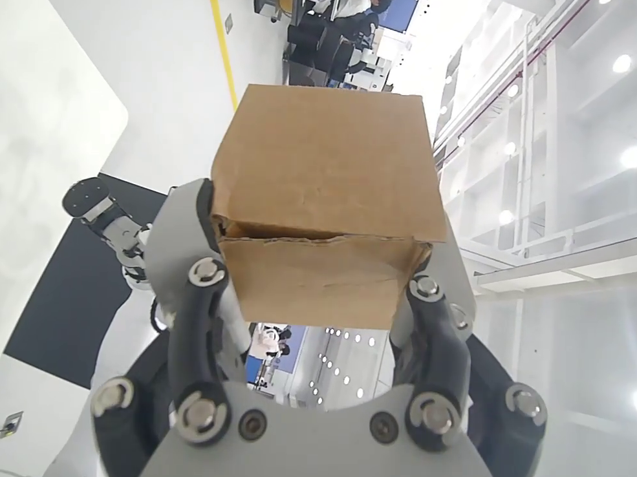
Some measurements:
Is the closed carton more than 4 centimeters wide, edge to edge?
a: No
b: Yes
b
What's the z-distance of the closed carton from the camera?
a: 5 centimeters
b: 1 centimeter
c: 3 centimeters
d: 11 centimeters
d
